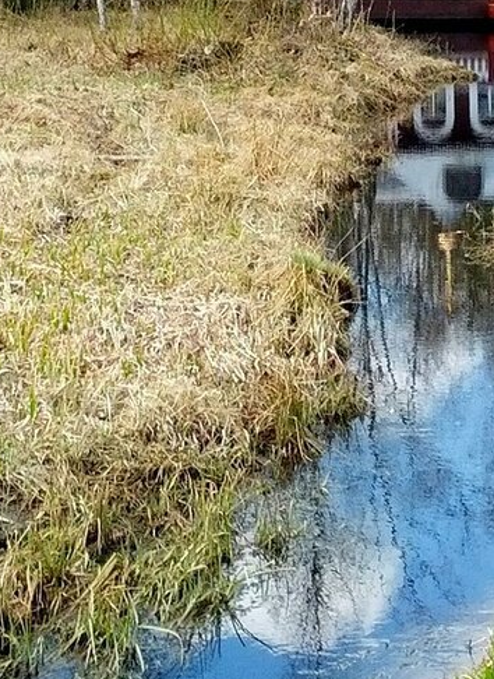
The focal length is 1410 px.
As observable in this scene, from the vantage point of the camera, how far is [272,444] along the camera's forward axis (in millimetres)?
7521

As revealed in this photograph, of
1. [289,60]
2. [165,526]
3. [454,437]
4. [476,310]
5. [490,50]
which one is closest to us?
[165,526]

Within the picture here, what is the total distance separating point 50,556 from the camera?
5912 mm

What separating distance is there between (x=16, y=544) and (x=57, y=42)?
45.9 ft

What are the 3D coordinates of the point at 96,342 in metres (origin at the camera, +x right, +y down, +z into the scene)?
(-0.81, 0.02, 7.64)

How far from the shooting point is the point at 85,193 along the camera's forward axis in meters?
10.9

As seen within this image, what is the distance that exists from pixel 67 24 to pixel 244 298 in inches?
522

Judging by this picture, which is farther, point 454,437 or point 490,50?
point 490,50

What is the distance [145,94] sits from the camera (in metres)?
15.5

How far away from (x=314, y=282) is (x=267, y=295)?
65 cm

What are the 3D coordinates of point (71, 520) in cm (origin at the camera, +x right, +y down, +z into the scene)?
(-76, 78, 615)

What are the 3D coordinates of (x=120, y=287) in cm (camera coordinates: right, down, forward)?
(-77, -32, 864)

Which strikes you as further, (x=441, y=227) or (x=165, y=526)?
(x=441, y=227)

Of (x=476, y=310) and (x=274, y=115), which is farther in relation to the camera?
(x=274, y=115)

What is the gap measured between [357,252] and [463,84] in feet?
37.4

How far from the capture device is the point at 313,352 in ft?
27.7

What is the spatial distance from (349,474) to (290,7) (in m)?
15.6

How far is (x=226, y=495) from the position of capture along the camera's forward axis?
677 cm

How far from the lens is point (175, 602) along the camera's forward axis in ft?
19.7

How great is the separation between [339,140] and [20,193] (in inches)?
216

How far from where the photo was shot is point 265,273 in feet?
30.2

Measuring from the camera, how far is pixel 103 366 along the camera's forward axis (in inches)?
291

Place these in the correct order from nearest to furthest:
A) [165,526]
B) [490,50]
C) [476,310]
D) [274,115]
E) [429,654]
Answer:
[429,654]
[165,526]
[476,310]
[274,115]
[490,50]
